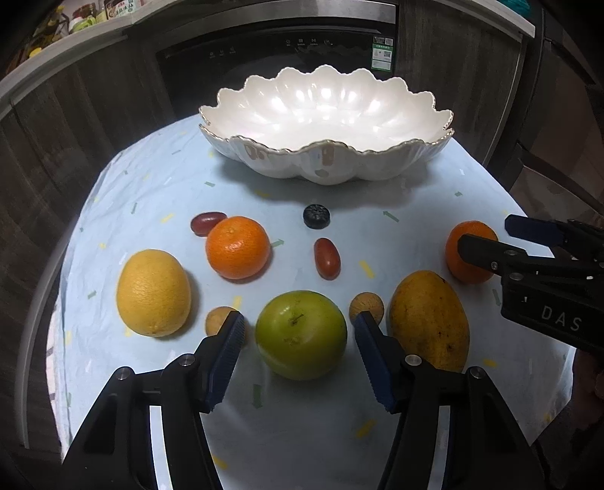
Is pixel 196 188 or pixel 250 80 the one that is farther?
pixel 250 80

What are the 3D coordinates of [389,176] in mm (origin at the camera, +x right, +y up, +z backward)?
(76, 67, -176)

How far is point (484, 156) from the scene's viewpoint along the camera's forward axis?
451 millimetres

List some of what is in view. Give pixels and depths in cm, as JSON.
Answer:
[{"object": "round green apple", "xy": [301, 334], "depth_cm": 9.8}]

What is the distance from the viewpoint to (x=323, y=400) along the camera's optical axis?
0.114 metres

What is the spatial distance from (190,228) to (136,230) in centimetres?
7.1

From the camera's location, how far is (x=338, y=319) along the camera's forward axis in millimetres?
106

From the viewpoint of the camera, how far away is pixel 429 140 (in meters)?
0.194

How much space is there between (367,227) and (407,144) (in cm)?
7.6

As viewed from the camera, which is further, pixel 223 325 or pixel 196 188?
pixel 196 188

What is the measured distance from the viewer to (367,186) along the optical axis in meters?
0.211

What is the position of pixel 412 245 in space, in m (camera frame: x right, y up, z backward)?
(0.091, 0.009, -0.170)

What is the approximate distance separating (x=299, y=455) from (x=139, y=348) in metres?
0.133

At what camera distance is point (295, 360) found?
0.097 metres

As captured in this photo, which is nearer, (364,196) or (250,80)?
(364,196)

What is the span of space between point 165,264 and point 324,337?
0.104 m

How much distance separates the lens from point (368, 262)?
165 millimetres

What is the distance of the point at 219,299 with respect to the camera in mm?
156
